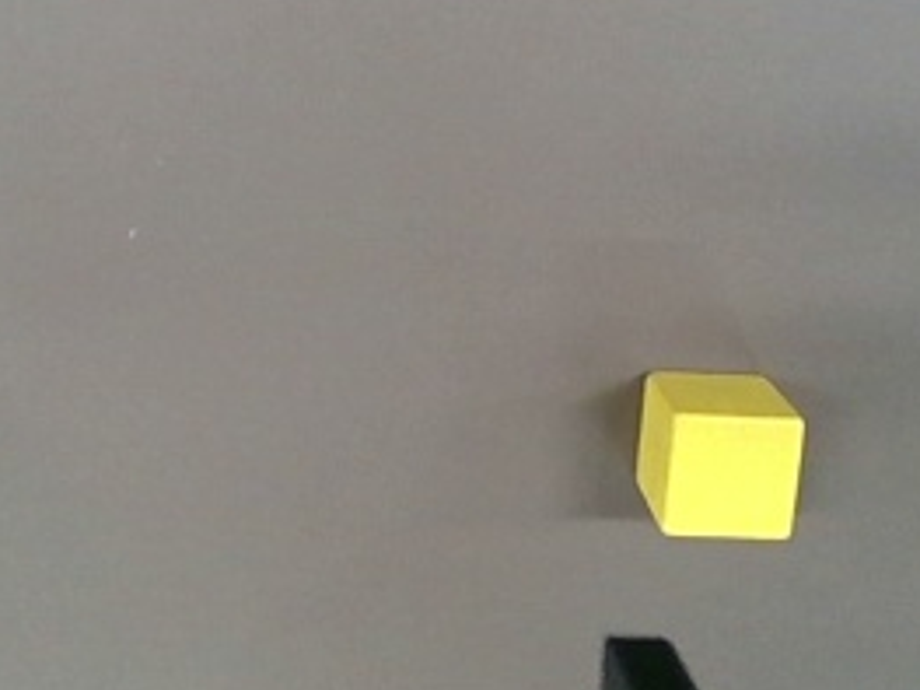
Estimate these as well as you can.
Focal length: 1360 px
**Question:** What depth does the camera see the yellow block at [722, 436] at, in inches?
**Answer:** Close to 19.9 inches.

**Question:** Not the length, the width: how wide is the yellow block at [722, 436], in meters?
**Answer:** Around 0.060 meters across.

